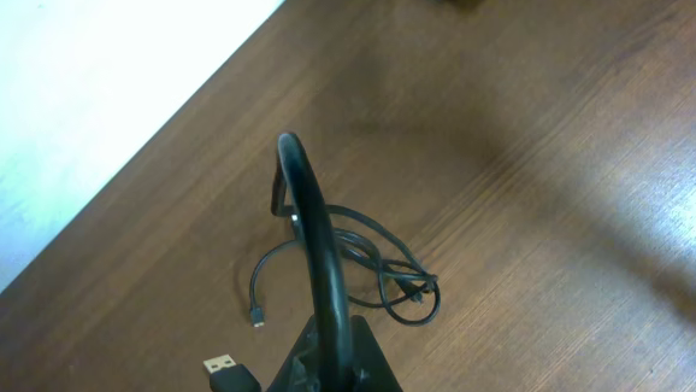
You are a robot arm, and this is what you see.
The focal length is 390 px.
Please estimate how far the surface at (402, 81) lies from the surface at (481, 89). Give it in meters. About 0.102 meters, straight-line.
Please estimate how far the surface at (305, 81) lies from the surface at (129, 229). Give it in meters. About 0.329 meters, straight-line.
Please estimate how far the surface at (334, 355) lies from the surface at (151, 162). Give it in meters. About 0.584 meters, straight-line.
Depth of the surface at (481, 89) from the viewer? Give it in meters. I'd say 0.504 meters.
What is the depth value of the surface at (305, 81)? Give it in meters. It's about 0.553 meters away.
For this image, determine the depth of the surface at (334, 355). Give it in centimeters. It's 7.0 centimeters away.
